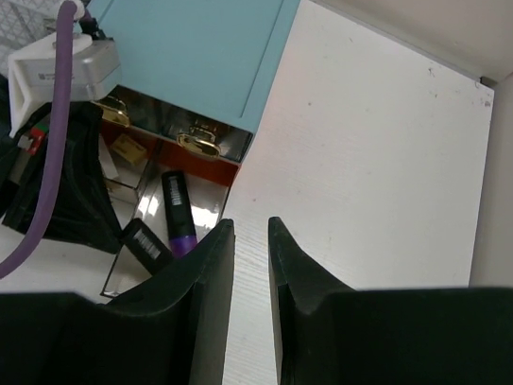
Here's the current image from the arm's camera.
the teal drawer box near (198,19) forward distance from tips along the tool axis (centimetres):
22.9
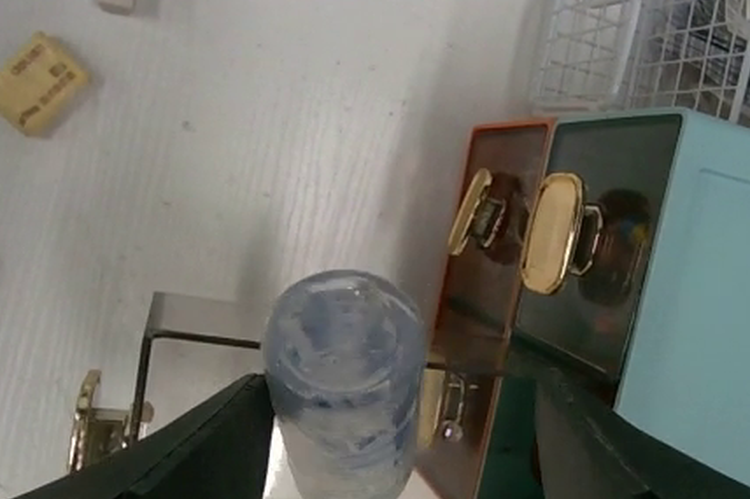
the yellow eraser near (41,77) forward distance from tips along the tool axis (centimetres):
14.1
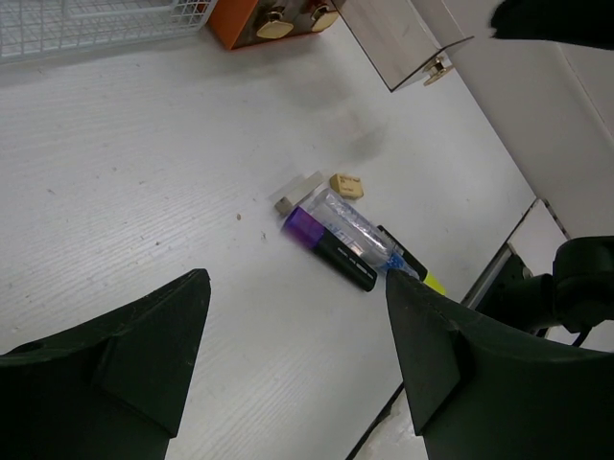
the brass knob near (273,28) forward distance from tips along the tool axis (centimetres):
30.8
